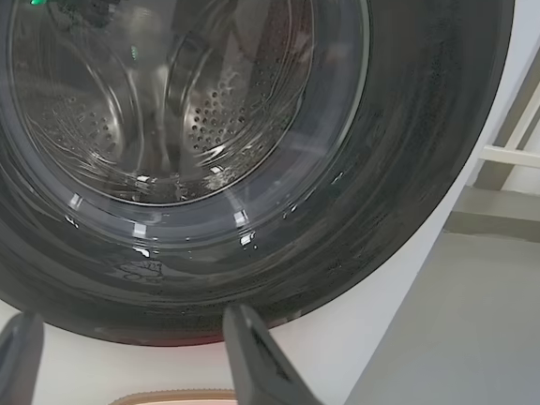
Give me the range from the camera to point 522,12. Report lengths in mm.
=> Approximately 429 millimetres.
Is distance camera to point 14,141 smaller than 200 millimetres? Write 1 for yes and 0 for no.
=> 0
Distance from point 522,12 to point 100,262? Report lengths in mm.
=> 399 millimetres or so.
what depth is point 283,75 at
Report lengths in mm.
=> 397 millimetres or so.
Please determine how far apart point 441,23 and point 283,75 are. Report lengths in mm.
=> About 112 millimetres, straight-line.
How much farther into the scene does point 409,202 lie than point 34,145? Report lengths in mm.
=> About 71 millimetres further away.
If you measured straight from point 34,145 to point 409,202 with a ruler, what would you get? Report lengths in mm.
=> It's about 318 millimetres.
